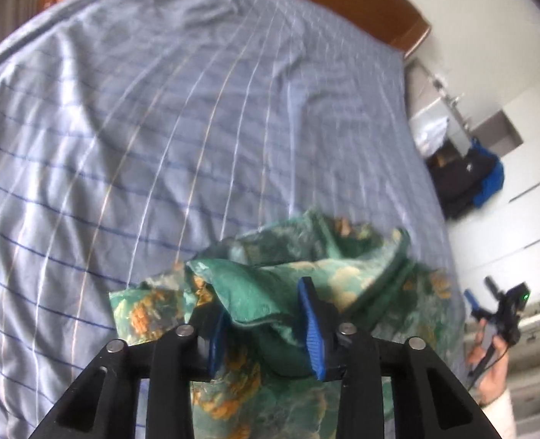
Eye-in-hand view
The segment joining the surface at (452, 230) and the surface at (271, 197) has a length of 2371mm.
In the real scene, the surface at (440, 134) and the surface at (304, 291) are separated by 1812mm, point to point.
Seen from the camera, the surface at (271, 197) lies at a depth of 320mm.
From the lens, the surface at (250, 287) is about 104mm away.
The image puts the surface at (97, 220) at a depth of 190mm.
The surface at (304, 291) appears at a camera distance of 107mm.
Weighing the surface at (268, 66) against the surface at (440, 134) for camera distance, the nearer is the surface at (268, 66).
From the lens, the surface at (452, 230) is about 1843mm away.
